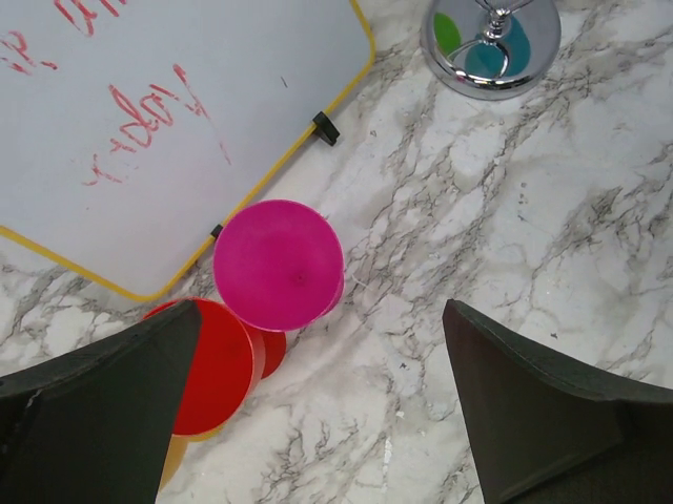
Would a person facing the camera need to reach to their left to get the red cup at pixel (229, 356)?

no

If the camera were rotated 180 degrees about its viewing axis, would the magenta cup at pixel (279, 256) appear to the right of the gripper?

yes

